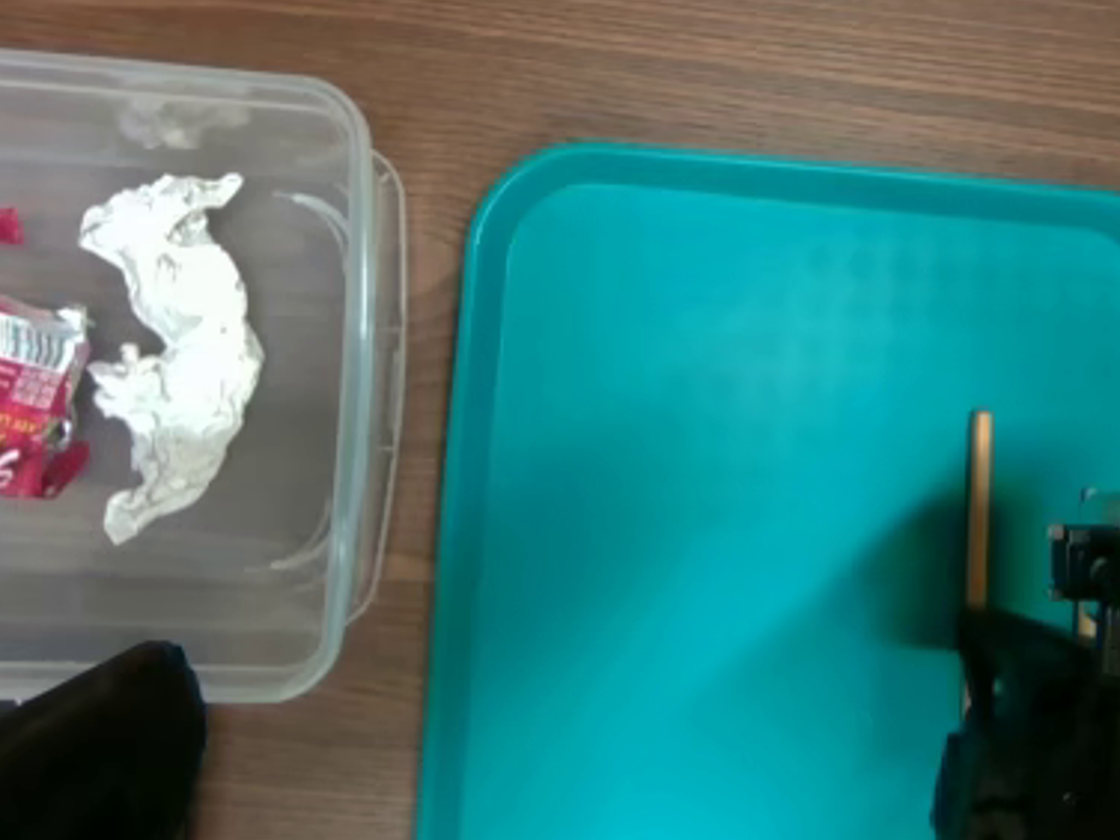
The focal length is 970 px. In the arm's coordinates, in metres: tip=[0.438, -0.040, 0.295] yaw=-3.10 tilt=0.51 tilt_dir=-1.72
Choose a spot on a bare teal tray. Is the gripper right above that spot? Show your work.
Bare teal tray: at (752, 320)
Going straight down, the gripper lands at: (585, 470)
Offset right in the image: about 0.068 m
Offset up in the image: about 0.062 m
Image right, in the arm's axes = (cos(yaw), sin(yaw)) = (cos(-3.10), sin(-3.10)) = (-0.999, -0.042)
Image up, in the arm's axes = (-sin(yaw), cos(yaw)) = (0.042, -0.999)
Move = offset right * image right + offset up * image up = 0.068 * (-0.999, -0.042) + 0.062 * (0.042, -0.999) = (-0.065, -0.065) m
Target = tip + move = (0.438, -0.040) + (-0.065, -0.065) = (0.373, -0.105) m
Length of the move = sqrt((-0.065)^2 + (-0.065)^2) = 0.092 m
Lined up (within 0.02 m)? 0.092 >= 0.02, so no
